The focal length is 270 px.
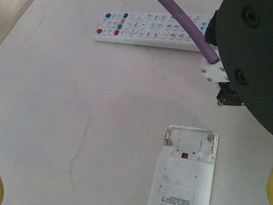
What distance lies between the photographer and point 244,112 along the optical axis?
273 mm

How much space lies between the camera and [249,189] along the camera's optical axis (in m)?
0.242

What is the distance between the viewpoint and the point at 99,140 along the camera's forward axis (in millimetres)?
320

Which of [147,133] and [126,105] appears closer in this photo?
[147,133]

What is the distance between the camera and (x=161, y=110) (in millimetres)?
308

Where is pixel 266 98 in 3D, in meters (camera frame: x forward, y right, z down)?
(0.087, 0.042, -0.001)

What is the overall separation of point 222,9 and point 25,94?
0.378 meters

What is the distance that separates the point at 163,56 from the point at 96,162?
0.507ft

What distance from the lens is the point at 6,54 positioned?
472 millimetres

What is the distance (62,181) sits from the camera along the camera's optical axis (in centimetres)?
31.5

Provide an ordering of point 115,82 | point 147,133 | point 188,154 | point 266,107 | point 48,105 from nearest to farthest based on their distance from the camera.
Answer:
point 266,107
point 188,154
point 147,133
point 115,82
point 48,105

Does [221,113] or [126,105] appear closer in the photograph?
[221,113]

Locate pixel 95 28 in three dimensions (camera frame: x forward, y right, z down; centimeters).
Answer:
(41.5, -6.5, -11.8)

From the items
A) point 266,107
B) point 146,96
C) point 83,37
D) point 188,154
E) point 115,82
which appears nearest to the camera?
point 266,107

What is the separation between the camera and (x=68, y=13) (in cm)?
46.1

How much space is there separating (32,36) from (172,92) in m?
0.298

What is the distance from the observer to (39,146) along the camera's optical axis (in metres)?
0.349

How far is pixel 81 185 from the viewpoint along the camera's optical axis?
30.3cm

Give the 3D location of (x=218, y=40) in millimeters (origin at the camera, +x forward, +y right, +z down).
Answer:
(95, 29, -23)

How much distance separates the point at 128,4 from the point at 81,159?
0.248 meters

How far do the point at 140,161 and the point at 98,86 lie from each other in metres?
0.123

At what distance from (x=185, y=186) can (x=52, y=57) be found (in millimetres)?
285
